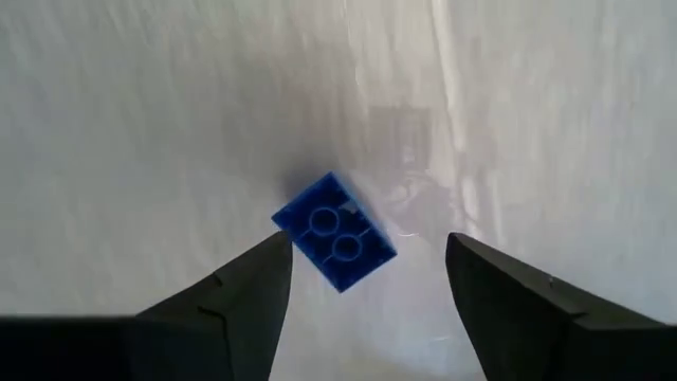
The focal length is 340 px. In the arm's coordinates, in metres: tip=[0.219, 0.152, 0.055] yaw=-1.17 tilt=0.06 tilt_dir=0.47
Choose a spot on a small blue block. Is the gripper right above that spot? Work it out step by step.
Small blue block: pixel (333, 232)
Where the gripper would land: (364, 213)
Error right in the image ≈ -0.012 m
Error up in the image ≈ -0.008 m
Image right, in the arm's axes = (cos(yaw), sin(yaw)) = (cos(-1.17), sin(-1.17)) = (0.390, -0.921)
Image up, in the arm's axes = (-sin(yaw), cos(yaw)) = (0.921, 0.390)
Move = error right · image right + error up · image up = -0.012 · (0.390, -0.921) + (-0.008) · (0.921, 0.390) = (-0.012, 0.008) m
New position = tip + move = (0.219, 0.152) + (-0.012, 0.008) = (0.207, 0.160) m
Distance to move = √((-0.012)² + 0.008²) = 0.014 m
Lined up (within 0.02 m)? 0.014 < 0.02, so yes
